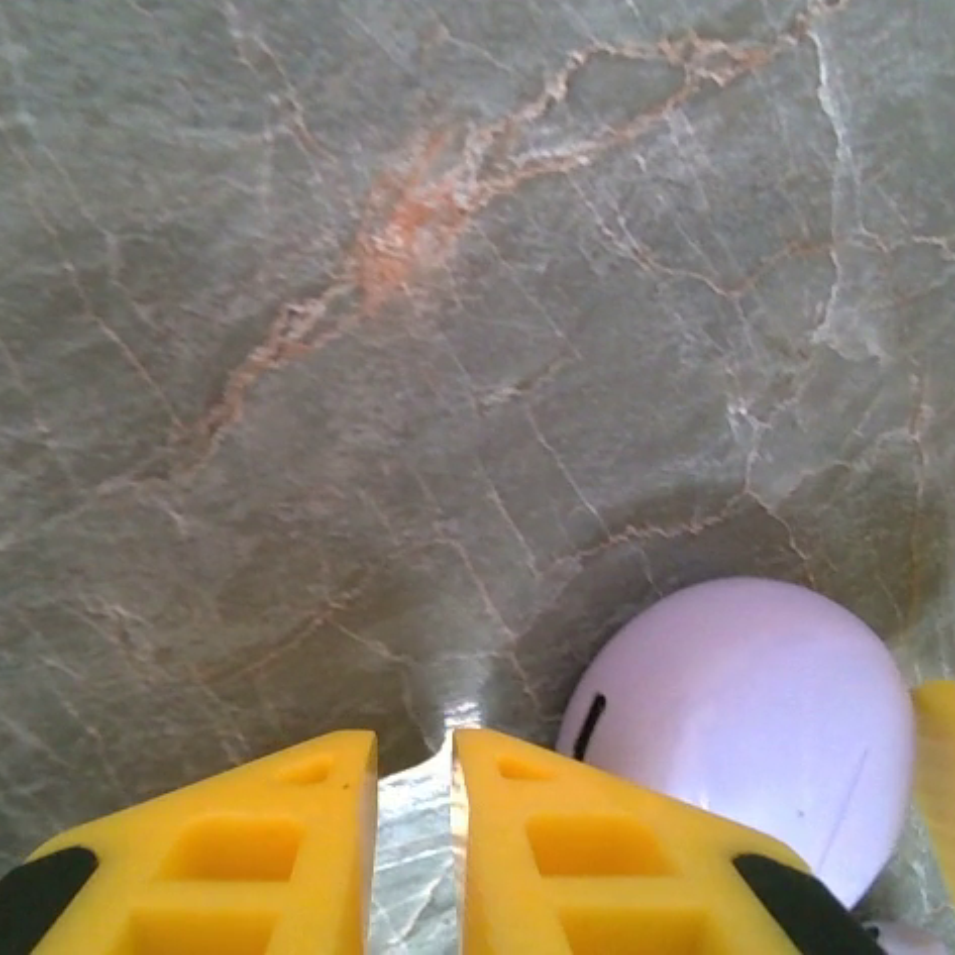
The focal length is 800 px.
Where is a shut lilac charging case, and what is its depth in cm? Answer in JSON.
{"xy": [746, 725], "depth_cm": 9.1}
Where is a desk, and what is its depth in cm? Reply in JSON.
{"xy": [170, 390], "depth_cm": 8.2}
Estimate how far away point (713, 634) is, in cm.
9.4
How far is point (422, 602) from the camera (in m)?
0.095
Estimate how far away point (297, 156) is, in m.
0.082
